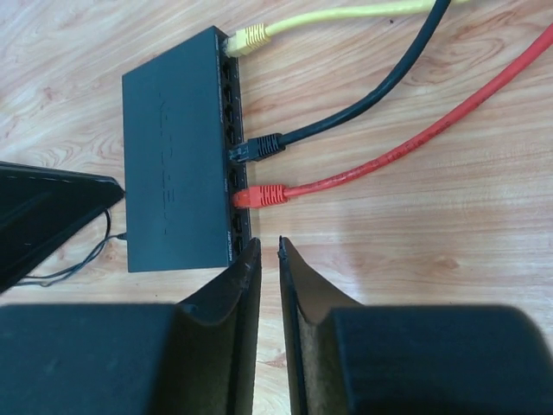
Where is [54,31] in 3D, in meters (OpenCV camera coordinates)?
(-0.257, -0.206, 0.390)

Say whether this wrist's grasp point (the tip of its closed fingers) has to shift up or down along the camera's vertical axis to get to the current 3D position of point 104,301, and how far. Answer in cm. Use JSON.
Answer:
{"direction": "down", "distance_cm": 6.7}

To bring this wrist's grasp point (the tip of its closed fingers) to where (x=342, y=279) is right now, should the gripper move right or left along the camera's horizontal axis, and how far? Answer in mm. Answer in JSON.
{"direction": "right", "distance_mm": 40}

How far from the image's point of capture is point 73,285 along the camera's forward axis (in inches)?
13.18

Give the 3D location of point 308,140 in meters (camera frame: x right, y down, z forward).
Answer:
(0.022, -0.040, 0.204)

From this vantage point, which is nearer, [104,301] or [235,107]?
[235,107]

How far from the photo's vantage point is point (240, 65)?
0.775 feet

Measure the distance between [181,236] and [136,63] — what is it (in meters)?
0.18

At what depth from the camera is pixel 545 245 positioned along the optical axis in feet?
0.46

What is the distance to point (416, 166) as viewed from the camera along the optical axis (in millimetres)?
171

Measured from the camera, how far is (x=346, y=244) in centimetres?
18.8

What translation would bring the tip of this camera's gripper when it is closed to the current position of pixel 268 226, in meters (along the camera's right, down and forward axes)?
(-0.002, -0.007, 0.067)

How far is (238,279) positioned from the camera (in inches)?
3.86

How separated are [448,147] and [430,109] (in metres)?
0.02

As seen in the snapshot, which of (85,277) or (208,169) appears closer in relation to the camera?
(208,169)

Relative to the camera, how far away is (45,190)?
6.46 inches

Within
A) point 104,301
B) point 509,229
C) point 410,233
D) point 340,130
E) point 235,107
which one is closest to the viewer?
point 509,229

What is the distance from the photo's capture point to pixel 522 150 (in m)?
0.15

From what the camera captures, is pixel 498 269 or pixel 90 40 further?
pixel 90 40

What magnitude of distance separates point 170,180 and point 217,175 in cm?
4.2

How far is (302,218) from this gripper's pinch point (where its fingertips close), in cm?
5.9

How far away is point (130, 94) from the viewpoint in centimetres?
26.0

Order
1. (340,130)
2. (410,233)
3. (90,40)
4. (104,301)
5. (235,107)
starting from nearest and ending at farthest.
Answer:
1. (410,233)
2. (340,130)
3. (235,107)
4. (104,301)
5. (90,40)

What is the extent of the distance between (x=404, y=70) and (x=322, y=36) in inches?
2.71

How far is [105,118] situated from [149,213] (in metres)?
0.14

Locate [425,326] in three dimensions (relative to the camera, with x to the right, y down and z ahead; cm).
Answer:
(1.5, 1.2, 3.3)

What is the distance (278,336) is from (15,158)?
42.7cm
